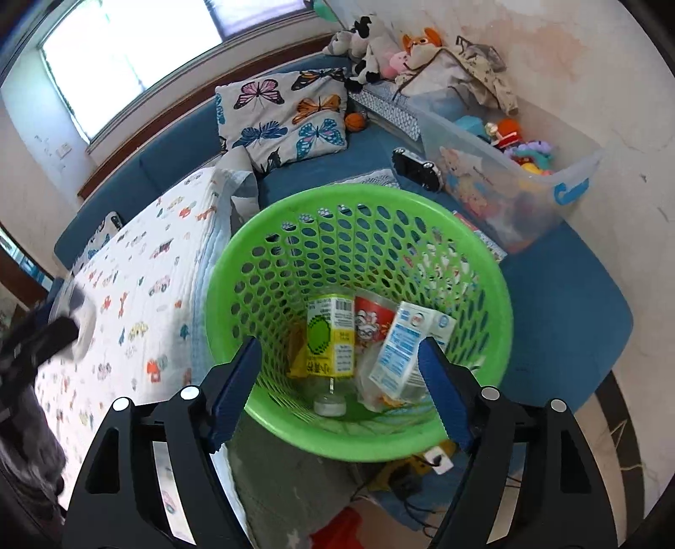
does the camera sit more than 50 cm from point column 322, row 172 yes
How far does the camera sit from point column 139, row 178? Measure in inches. 38.8 in
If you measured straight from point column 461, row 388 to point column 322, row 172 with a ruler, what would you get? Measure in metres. 0.896 m
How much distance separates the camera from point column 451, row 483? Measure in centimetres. 30.5 cm
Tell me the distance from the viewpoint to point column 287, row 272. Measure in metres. 0.311 m
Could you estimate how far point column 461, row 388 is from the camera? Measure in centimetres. 7.5 cm
